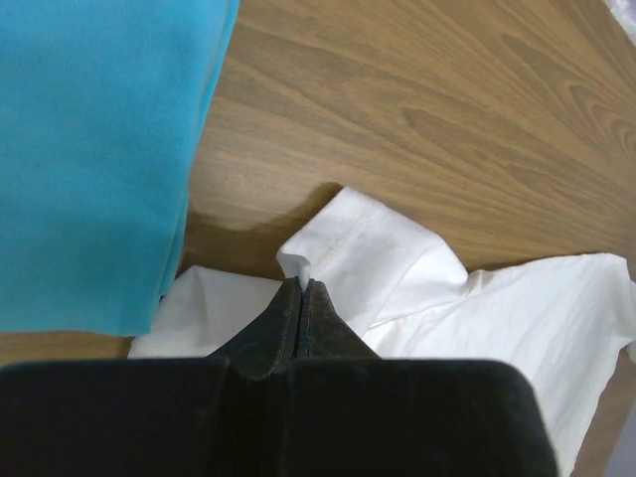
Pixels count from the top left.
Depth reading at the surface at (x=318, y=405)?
3.2 cm

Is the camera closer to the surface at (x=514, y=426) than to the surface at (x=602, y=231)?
yep

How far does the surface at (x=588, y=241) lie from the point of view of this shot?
39.7 cm

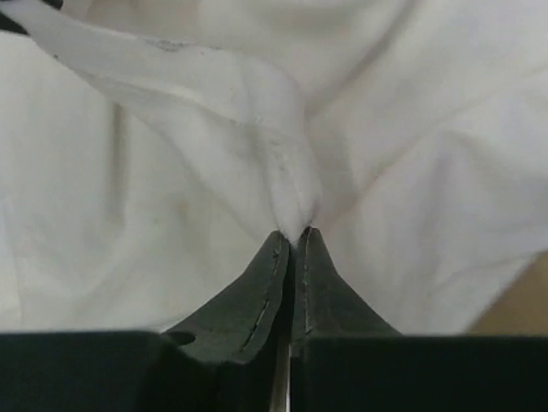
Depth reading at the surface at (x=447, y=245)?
21.9 cm

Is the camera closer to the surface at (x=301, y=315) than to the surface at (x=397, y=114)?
yep

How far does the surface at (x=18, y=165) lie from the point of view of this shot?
30.0 cm

